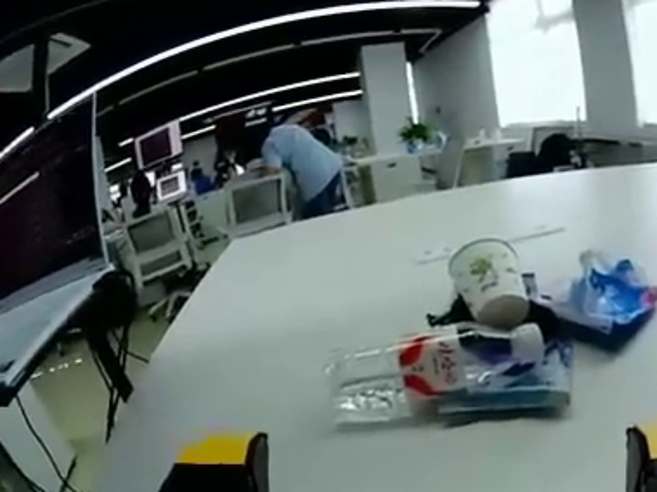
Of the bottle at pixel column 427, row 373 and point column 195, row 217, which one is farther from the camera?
Point column 195, row 217.

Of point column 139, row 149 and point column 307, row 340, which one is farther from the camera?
Point column 139, row 149.

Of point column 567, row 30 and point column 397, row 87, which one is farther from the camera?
Point column 397, row 87.

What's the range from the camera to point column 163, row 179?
The camera is 3.36 metres from point column 163, row 179.

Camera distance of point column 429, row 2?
That's 3.67 metres.

